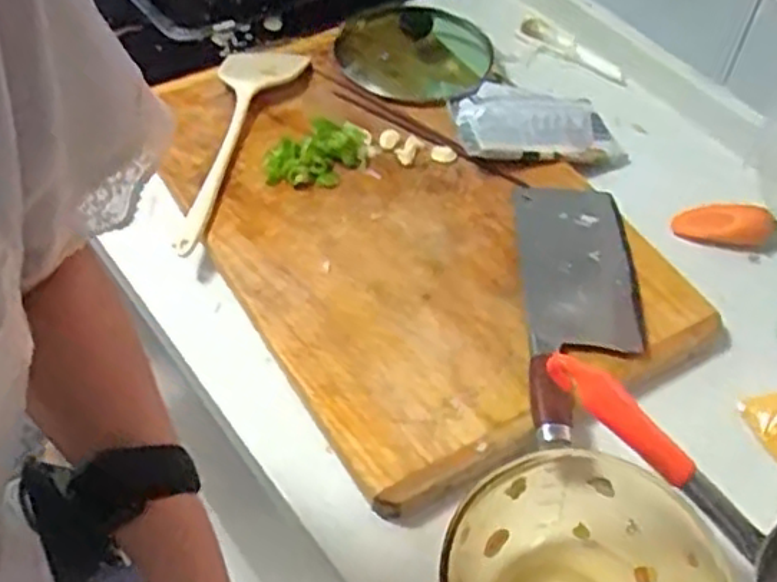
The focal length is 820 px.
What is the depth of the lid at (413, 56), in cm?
90.5
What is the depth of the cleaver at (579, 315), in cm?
70.5
